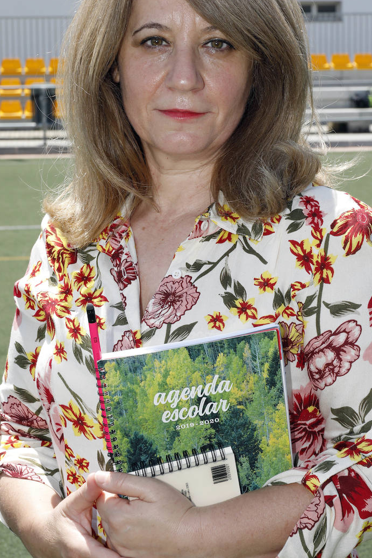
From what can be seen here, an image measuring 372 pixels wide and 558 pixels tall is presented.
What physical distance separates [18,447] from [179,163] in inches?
23.6

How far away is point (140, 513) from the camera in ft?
3.84

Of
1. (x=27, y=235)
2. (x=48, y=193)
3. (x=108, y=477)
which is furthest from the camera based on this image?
(x=27, y=235)

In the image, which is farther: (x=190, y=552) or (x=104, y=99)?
(x=104, y=99)

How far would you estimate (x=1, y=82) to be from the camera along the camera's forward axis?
771 inches

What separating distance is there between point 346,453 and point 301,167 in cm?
50

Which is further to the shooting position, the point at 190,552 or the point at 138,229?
the point at 138,229

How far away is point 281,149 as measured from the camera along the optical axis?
149 cm

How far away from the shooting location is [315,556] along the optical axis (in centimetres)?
120

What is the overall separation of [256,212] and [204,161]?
0.23 m

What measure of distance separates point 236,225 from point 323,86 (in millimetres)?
18472

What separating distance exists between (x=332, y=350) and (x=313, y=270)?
0.13m

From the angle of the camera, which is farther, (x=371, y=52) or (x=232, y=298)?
(x=371, y=52)

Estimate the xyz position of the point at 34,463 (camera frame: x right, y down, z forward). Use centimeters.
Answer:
(-27, 33, 152)

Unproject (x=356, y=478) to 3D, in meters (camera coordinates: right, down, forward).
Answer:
(0.25, 0.29, 1.21)

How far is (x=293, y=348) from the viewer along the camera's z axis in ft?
4.30

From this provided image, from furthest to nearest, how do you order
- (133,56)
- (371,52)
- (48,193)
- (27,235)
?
(371,52) > (27,235) > (48,193) > (133,56)

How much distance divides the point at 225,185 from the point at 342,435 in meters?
0.48

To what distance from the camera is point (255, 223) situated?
1359 mm

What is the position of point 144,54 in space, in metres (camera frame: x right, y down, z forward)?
(-0.07, -0.39, 1.44)

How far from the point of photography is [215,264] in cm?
136

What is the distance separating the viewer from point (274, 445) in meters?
1.24

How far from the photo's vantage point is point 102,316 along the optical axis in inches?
54.5
